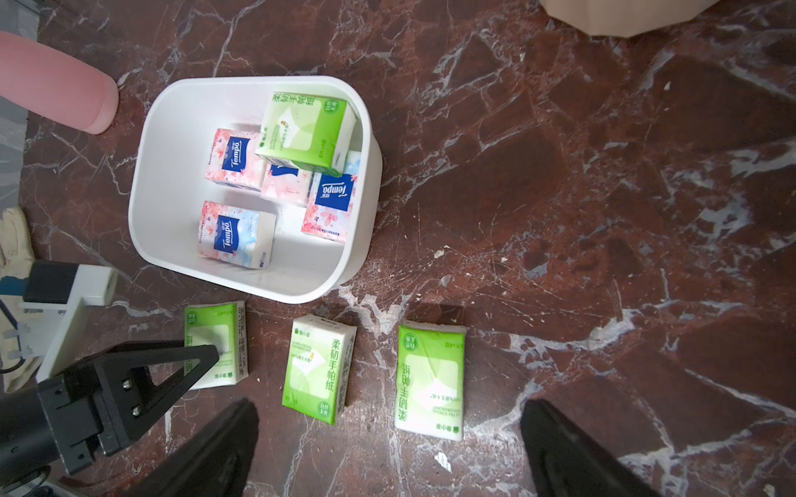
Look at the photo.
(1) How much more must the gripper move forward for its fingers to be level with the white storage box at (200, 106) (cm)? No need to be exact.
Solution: 25 centimeters
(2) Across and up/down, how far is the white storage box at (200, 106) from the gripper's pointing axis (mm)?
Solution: left 196 millimeters / up 83 millimeters
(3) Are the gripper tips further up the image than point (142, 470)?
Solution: yes
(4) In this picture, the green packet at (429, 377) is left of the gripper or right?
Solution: right
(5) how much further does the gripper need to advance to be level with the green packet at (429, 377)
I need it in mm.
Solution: 85 millimeters
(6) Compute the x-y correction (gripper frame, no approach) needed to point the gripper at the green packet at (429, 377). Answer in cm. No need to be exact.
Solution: right 3 centimeters / down 9 centimeters
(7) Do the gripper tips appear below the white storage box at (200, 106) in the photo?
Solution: yes
